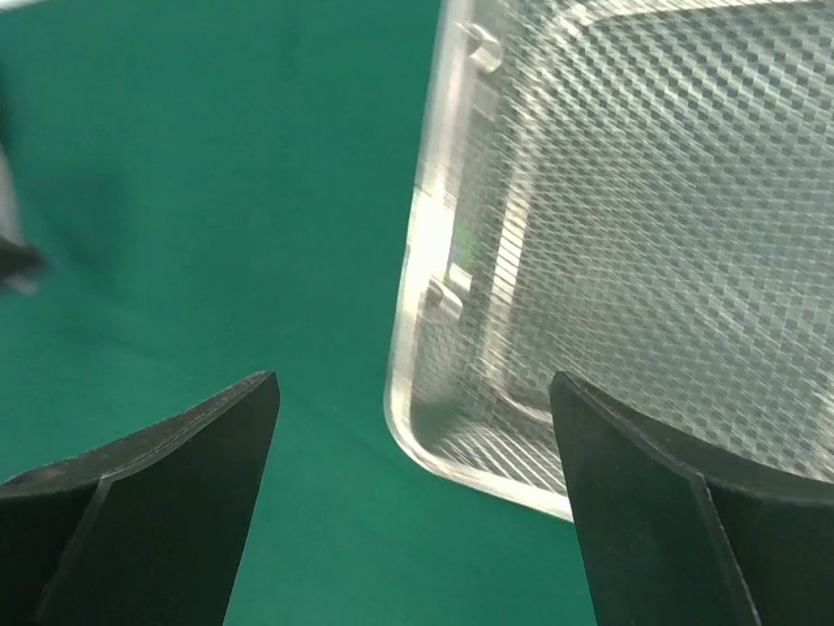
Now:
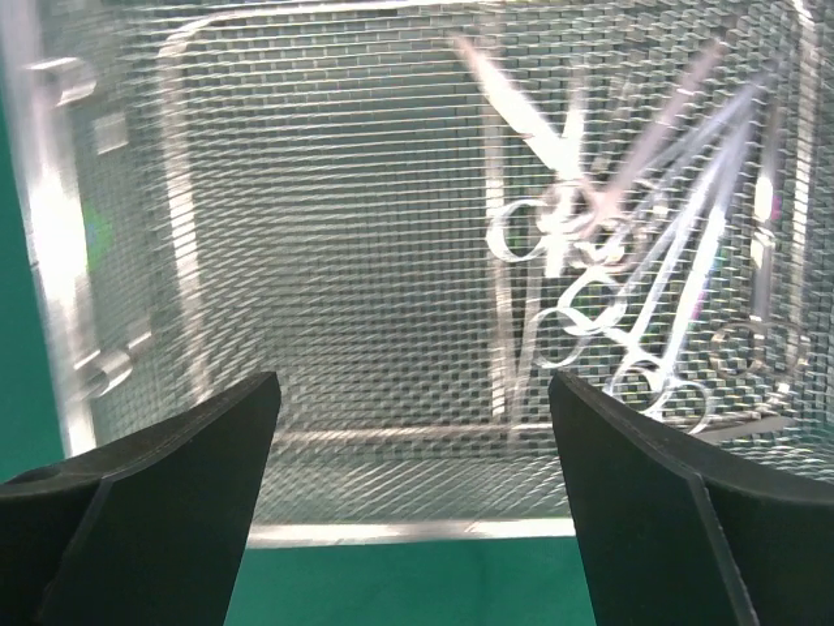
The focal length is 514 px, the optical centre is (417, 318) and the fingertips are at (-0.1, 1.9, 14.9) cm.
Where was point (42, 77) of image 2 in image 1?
[465, 37]
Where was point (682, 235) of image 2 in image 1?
out of view
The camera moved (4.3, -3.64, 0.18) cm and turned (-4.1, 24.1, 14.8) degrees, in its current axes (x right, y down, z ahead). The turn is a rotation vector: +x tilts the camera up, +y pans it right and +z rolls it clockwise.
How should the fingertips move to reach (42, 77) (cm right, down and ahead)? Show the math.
In image 1: (465, 37)
Lens distortion: small
With the camera's turn undone = (465, 37) rotated by (4.1, -24.1, -14.8) degrees = (150, -13)
Parallax in x = 150 - 42 = 108 px
Pixels from centre = 150 - 417 = -267 px
Depth = (focal length * move right - pixels from centre * move ahead) / parallax = (514 * 4.3 - (-267) * 0.18) / 108 = (2210.2 - (-48.06)) / 108 = 2258.26 / 108 = 20.9 cm
Right of the camera ~ -15.5 cm
Down from the camera ~ -10.0 cm
Offset = (right, down, depth) - fingertips = (-15.5, -10.0, 20.9) - (-0.1, 1.9, 14.9) = (-15.4, -11.9, 6.0) cm
Is that point where the fingertips would close? no
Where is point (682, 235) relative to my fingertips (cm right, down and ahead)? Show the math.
In image 1: out of view, so can't triangulate
Estimated depth ~ 24.7 cm
Right of the camera ~ 12.9 cm
Down from the camera ~ -4.0 cm
Offset = (right, down, depth) - fingertips = (12.9, -4.0, 24.7) - (-0.1, 1.9, 14.9) = (13.0, -5.9, 9.8) cm
Is that point where the fingertips would close? no
